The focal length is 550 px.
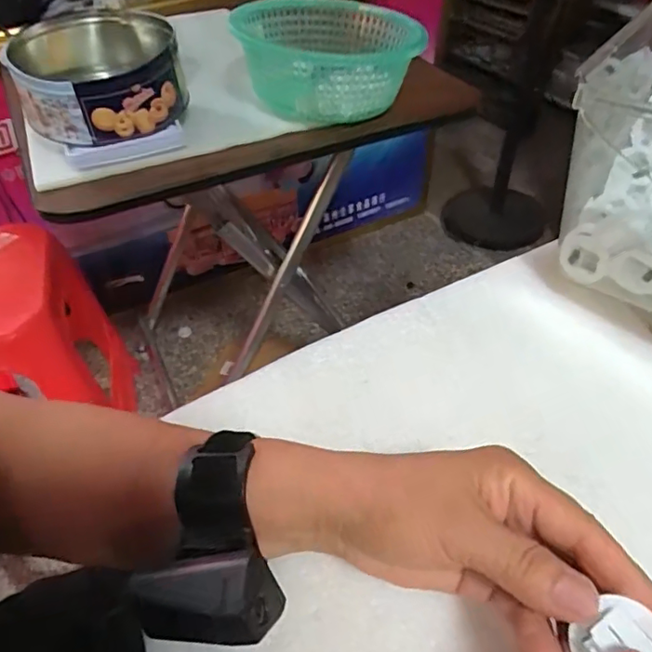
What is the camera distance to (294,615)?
0.272m

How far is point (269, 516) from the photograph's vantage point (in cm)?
26.4

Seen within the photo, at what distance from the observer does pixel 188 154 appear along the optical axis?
66.2 cm

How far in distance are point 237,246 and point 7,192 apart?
60.5cm

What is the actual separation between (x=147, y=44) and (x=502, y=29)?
1871 mm

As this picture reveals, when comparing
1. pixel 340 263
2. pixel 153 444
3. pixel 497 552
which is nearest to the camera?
pixel 497 552

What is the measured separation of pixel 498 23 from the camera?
85.80 inches

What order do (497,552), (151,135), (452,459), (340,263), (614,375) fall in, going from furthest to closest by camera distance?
(340,263)
(151,135)
(614,375)
(452,459)
(497,552)

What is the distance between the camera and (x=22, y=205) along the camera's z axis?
115.5 cm

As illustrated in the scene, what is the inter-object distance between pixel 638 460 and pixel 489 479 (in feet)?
0.500

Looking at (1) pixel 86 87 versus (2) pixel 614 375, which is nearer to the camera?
(2) pixel 614 375

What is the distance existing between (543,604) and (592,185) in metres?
0.314

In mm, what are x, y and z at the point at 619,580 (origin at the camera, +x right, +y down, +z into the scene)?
(111, 96, 210)

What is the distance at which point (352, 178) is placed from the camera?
160.5 cm

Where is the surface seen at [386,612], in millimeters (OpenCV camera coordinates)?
(30, 143, 273)

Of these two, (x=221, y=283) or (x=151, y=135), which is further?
(x=221, y=283)

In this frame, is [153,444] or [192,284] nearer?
[153,444]

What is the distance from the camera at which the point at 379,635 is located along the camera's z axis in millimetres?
266

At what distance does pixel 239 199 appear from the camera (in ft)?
4.588

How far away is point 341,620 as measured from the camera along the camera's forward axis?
0.270 meters

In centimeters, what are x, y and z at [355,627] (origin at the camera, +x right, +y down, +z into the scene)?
(1.4, 14.7, 26.8)

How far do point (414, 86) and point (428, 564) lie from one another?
66.3 cm

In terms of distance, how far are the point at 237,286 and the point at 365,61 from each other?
962mm
